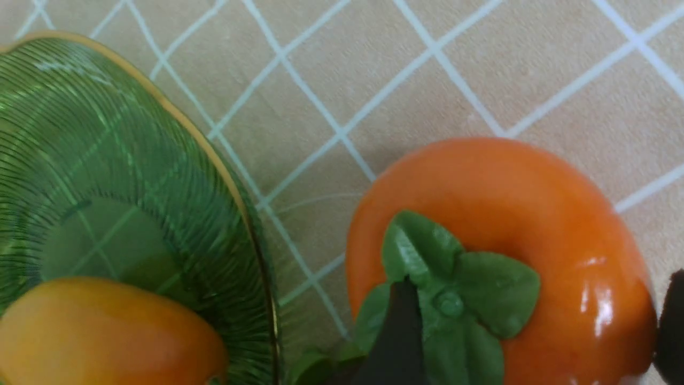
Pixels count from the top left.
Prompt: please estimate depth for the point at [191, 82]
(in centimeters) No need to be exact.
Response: 23 centimeters

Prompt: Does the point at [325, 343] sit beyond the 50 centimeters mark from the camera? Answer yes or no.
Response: no

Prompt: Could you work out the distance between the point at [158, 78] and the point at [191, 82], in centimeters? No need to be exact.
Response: 2 centimeters

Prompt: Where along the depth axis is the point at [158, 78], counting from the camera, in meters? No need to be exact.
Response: 0.23 meters

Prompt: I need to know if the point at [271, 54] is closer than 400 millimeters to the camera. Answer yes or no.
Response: yes

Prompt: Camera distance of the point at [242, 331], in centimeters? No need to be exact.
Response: 22 centimeters

